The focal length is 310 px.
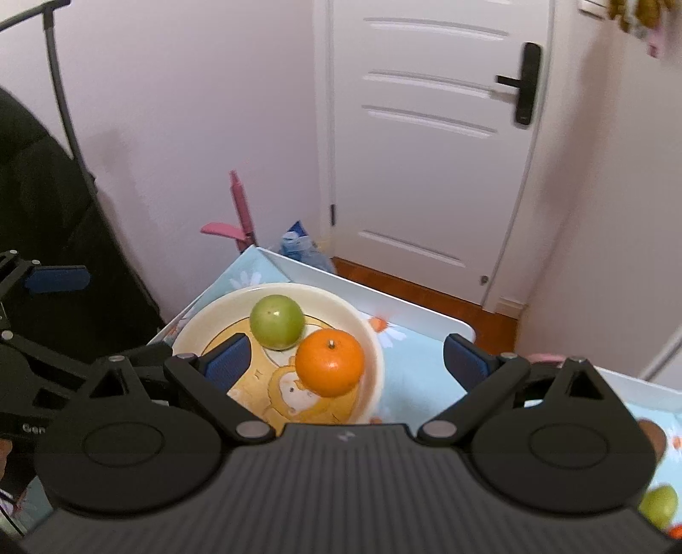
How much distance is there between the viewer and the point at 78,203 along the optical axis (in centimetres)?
39.9

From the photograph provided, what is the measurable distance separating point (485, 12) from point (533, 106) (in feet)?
1.091

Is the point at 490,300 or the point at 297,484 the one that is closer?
the point at 297,484

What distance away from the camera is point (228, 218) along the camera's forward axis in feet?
3.092

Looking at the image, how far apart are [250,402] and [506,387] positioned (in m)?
0.244

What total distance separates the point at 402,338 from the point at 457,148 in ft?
2.897

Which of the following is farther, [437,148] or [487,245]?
[487,245]

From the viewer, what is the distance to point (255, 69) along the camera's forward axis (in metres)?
0.803

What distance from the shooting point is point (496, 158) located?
942 millimetres

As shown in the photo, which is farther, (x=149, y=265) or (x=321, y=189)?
(x=321, y=189)

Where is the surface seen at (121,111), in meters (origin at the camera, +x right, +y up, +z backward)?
(-0.478, 0.322, -0.500)

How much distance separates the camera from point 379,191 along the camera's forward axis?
1.253 m

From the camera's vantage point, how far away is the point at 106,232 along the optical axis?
1.330ft

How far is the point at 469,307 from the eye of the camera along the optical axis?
134.8 centimetres

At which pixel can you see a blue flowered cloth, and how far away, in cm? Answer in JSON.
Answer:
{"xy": [418, 371], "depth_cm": 28.9}

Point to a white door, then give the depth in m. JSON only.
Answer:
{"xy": [426, 149], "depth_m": 1.053}

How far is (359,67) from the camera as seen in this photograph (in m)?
0.981

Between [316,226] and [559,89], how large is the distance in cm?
115.6

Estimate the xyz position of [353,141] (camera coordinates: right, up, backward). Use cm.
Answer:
(3.4, 46.5, -117.4)
